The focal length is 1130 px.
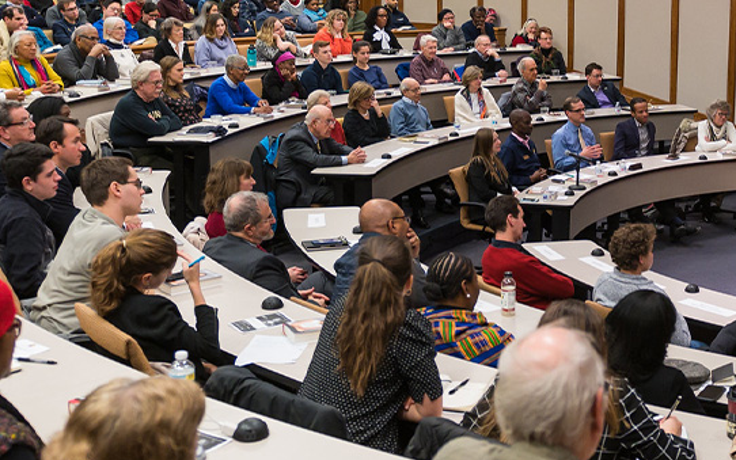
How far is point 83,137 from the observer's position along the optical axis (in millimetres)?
9108

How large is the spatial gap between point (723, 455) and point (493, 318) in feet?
5.67

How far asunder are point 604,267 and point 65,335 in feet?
9.99

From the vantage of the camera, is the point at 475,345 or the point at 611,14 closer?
the point at 475,345

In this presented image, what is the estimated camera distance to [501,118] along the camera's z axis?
11.4m

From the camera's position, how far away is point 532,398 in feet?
5.78

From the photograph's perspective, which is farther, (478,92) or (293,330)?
(478,92)

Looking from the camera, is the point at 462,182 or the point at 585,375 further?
the point at 462,182

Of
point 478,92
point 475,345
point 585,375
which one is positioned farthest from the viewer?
point 478,92

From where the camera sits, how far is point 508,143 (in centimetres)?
990

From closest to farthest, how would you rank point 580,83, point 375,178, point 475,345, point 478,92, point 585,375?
point 585,375
point 475,345
point 375,178
point 478,92
point 580,83

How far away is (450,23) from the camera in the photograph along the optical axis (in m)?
15.4

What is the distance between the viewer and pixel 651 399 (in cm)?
372

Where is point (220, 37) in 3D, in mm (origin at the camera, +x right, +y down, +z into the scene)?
(-1562, -2064, 12166)

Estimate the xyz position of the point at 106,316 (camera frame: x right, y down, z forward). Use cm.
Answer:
(-90, 30, 405)

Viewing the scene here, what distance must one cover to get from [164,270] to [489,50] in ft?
32.5

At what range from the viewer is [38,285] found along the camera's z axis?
527 centimetres

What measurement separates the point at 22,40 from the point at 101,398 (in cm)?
832

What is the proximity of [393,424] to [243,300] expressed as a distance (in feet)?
5.73

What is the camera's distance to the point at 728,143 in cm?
1043

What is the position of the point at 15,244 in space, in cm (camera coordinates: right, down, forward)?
(-157, 6, 525)

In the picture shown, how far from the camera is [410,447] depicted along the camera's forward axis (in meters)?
3.19

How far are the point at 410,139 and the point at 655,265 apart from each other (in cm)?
245
